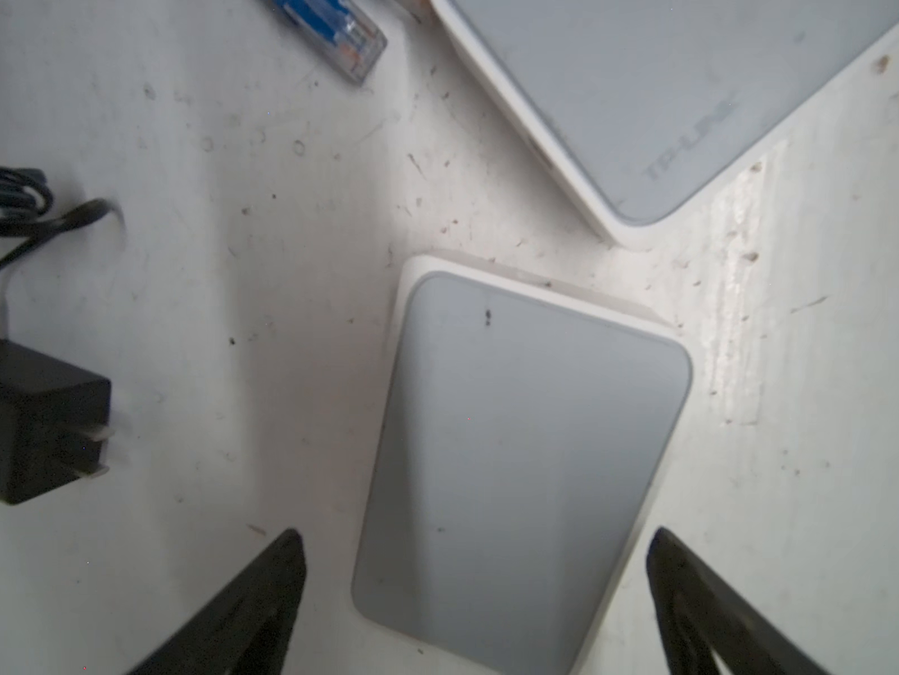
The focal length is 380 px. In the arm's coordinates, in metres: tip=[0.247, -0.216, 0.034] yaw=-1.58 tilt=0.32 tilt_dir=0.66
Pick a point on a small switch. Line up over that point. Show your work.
Small switch: pixel (518, 456)
Going straight down, the gripper lands at: (472, 535)
Error right in the picture: about 0.012 m
Error up in the picture: about 0.022 m
Picture right, in the arm's axes = (cos(yaw), sin(yaw)) = (cos(-1.58), sin(-1.58)) = (-0.009, -1.000)
Picture up, in the arm's axes = (-sin(yaw), cos(yaw)) = (1.000, -0.009)
Move = error right * picture right + error up * picture up = 0.012 * (-0.009, -1.000) + 0.022 * (1.000, -0.009) = (0.022, -0.012) m
Target = tip + move = (0.247, -0.216) + (0.022, -0.012) = (0.269, -0.228) m
Distance to move = sqrt(0.022^2 + (-0.012)^2) = 0.025 m
Already lined up (within 0.02 m)? 0.025 >= 0.02, so no
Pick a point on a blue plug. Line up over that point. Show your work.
Blue plug: pixel (344, 35)
Going straight down, the gripper lands at: (472, 535)
Error right in the picture: about -0.033 m
Error up in the picture: about 0.115 m
Picture right, in the arm's axes = (cos(yaw), sin(yaw)) = (cos(-1.58), sin(-1.58)) = (-0.009, -1.000)
Picture up, in the arm's axes = (-sin(yaw), cos(yaw)) = (1.000, -0.009)
Move = error right * picture right + error up * picture up = -0.033 * (-0.009, -1.000) + 0.115 * (1.000, -0.009) = (0.115, 0.032) m
Target = tip + move = (0.247, -0.216) + (0.115, 0.032) = (0.362, -0.184) m
Distance to move = sqrt(0.115^2 + 0.032^2) = 0.119 m
Already lined up (within 0.02 m)? 0.119 >= 0.02, so no
